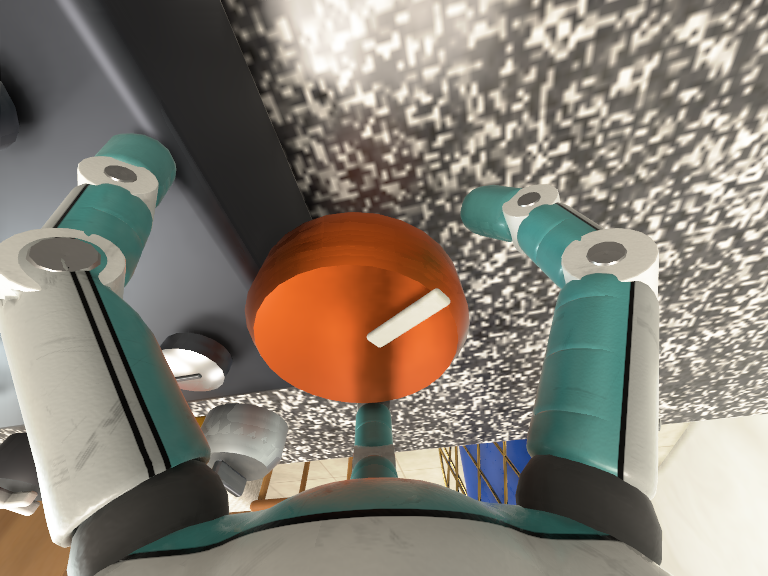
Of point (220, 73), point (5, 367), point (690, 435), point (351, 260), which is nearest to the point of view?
point (351, 260)

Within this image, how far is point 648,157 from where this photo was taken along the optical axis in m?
0.199

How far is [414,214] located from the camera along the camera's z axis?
0.736 ft

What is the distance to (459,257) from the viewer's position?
247 mm

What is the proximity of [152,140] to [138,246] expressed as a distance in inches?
1.71

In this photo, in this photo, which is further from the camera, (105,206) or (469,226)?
(469,226)

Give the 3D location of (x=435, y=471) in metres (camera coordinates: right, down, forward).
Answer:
(0.422, 1.504, 2.556)

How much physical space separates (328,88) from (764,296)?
0.391 meters

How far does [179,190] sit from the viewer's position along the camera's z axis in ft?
0.366

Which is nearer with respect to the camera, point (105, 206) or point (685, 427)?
point (105, 206)

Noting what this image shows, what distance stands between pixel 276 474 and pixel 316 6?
3115mm

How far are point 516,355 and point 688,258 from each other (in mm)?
158

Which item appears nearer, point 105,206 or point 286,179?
point 105,206

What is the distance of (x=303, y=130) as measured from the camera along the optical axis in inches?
7.50

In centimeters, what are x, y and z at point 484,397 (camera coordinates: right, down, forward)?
(11.9, 12.9, 36.8)

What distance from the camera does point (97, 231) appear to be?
0.066 meters

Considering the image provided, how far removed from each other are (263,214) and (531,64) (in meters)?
0.164

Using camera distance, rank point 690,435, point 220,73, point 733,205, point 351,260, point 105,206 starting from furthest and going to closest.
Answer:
1. point 690,435
2. point 733,205
3. point 220,73
4. point 351,260
5. point 105,206

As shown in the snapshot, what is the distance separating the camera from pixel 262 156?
0.532 feet

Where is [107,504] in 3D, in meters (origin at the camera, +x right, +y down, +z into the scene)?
(-0.037, 0.029, 0.042)

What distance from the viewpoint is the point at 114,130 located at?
99mm

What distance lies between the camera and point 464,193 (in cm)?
21.4
